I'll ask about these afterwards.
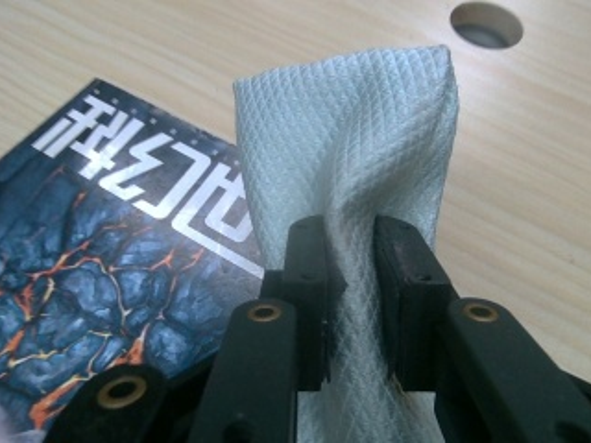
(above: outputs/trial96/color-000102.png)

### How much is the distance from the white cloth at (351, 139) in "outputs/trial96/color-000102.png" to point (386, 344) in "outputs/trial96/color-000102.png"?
2 inches

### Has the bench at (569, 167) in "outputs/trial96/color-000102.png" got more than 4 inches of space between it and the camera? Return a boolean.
True

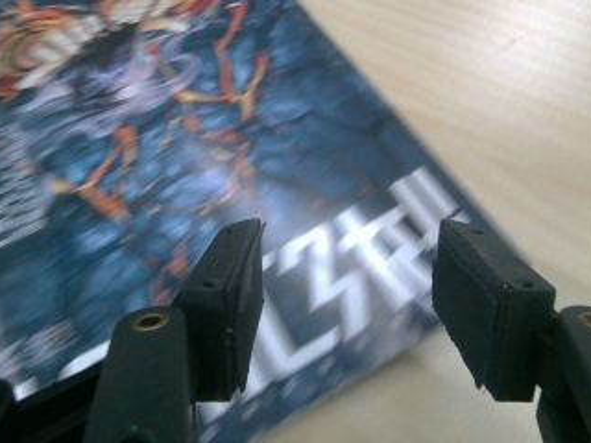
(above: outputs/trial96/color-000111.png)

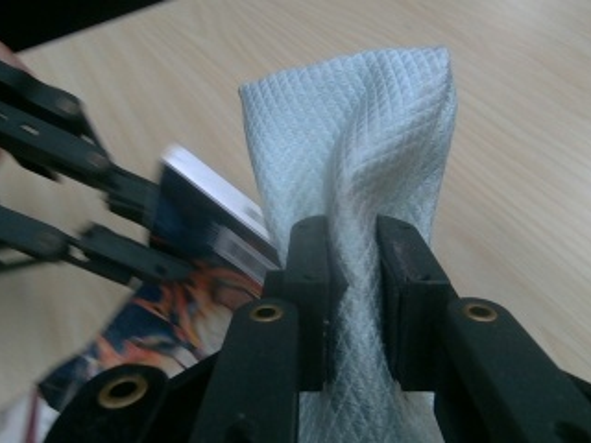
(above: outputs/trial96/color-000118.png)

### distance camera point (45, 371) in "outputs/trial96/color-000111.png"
6 inches

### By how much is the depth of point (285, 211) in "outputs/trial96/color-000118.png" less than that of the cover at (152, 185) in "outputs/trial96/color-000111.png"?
3 inches

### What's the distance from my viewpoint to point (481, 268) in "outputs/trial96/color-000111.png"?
3 inches

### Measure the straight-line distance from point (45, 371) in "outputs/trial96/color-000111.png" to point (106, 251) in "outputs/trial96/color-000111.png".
2 inches

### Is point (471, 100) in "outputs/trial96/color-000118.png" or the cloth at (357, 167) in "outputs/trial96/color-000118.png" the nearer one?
The cloth at (357, 167) in "outputs/trial96/color-000118.png"

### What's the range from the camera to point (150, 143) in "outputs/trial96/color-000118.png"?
12 inches

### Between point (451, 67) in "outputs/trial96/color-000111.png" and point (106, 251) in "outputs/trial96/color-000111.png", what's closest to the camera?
Point (106, 251) in "outputs/trial96/color-000111.png"

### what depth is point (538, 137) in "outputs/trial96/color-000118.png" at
11 inches

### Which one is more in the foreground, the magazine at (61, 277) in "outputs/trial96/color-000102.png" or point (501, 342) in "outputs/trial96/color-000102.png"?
Point (501, 342) in "outputs/trial96/color-000102.png"

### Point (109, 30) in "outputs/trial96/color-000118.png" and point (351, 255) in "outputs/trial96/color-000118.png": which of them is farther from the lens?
Point (109, 30) in "outputs/trial96/color-000118.png"

